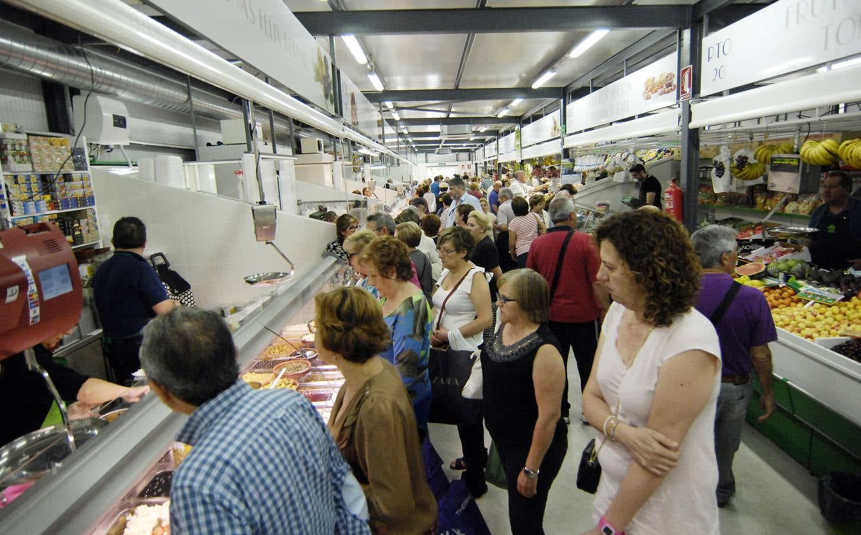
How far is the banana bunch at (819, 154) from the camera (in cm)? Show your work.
Endpoints: (799, 153), (838, 151)
True span ≈ 37.4 cm
Span in the image = √((838 - 799)² + (153 - 151)²) = 39 px
Focal length ≈ 500 px
Depth = focal length × true span / span in the image = 500 × 37.4 / 39 = 479.5 cm
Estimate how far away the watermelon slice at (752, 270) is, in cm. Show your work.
Endpoints: (735, 271), (765, 266)
True span ≈ 30.6 cm
Span in the image = √((765 - 735)² + (271 - 266)²) = 30 px
Depth = focal length × true span / span in the image = 500 × 30.6 / 30 = 510.0 cm
